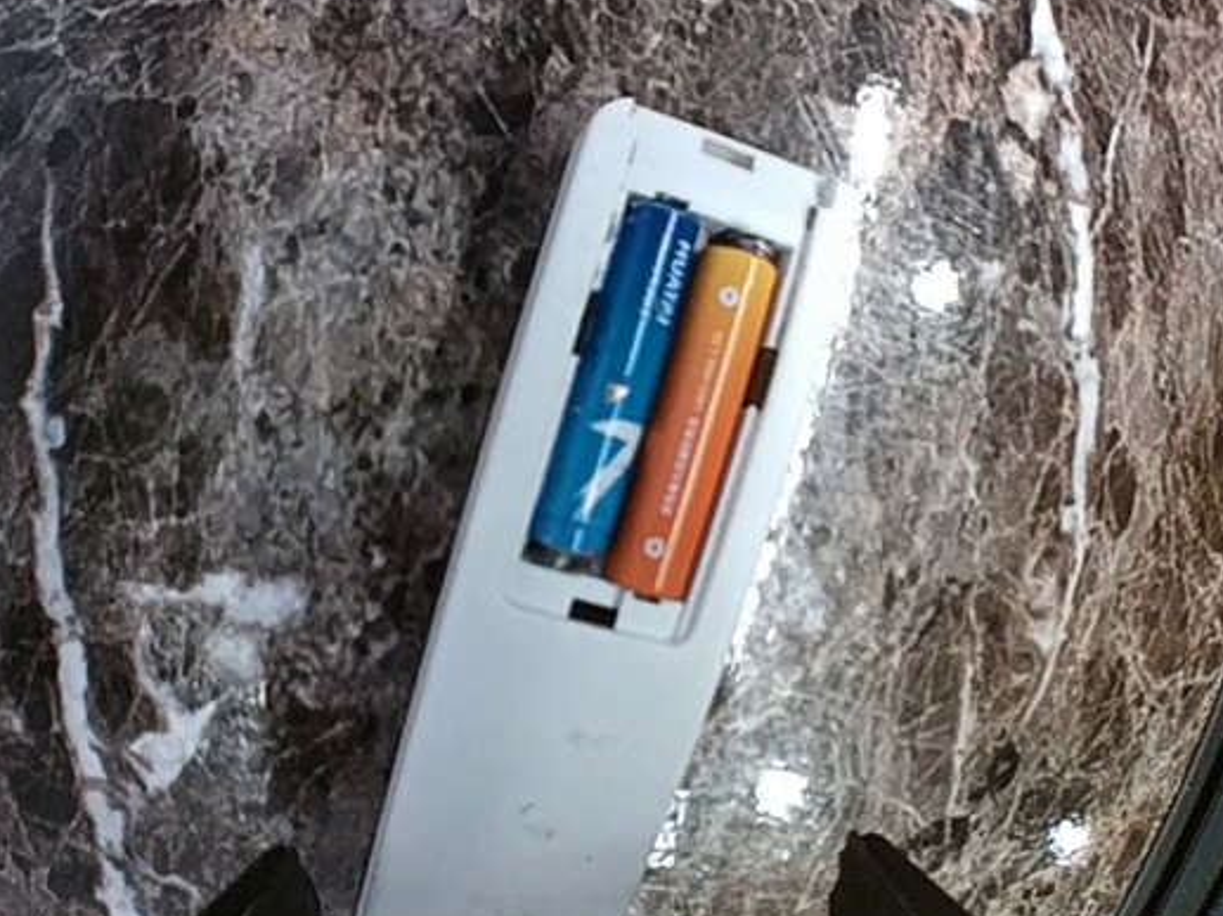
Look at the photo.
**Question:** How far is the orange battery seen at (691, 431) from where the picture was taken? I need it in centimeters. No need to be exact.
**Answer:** Maybe 9 centimeters.

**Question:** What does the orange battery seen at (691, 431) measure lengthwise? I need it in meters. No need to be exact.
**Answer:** Best guess, 0.04 meters.

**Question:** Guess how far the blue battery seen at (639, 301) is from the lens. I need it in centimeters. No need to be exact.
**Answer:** Estimated at 9 centimeters.

